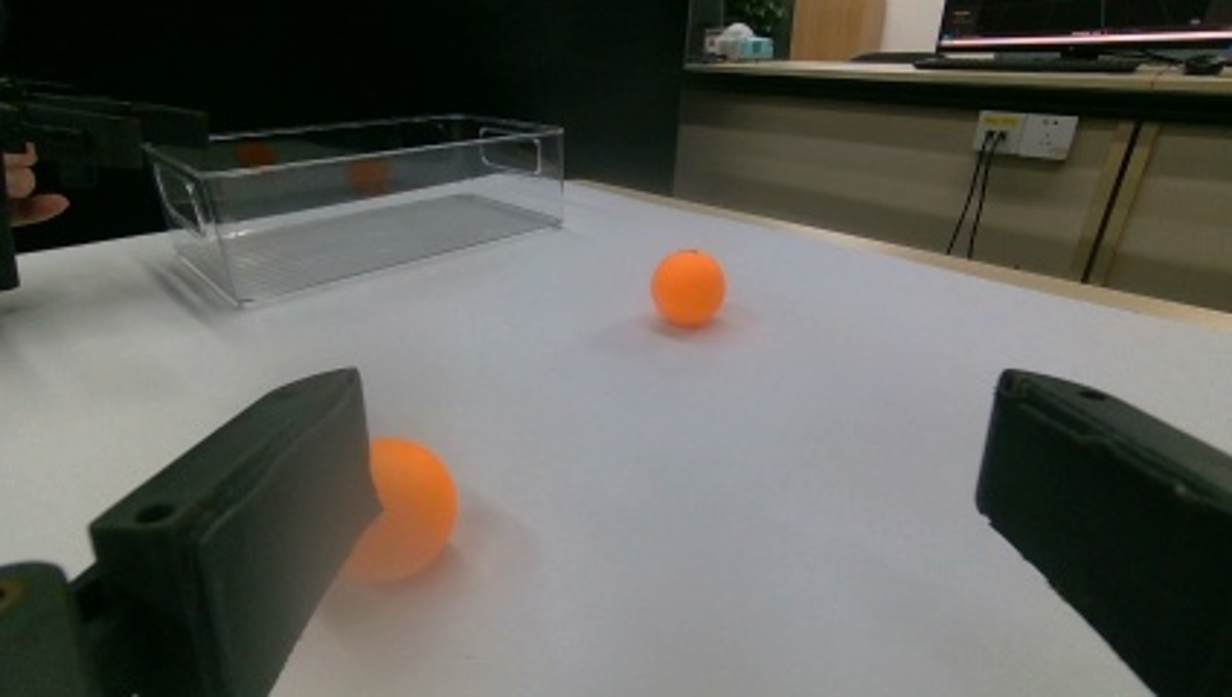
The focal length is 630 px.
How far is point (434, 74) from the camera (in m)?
0.882
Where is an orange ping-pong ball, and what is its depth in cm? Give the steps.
Position in the image: (405, 541)
Edges: (391, 579), (421, 446)
Apparent span = √((421 - 391)² + (579 - 446)²) = 136 px
Physical span ≈ 3.7 cm
Distance from the camera = focal length × physical span / apparent span = 630 × 3.7 / 136 = 17.1 cm
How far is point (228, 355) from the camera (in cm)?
31.6
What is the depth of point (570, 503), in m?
0.216
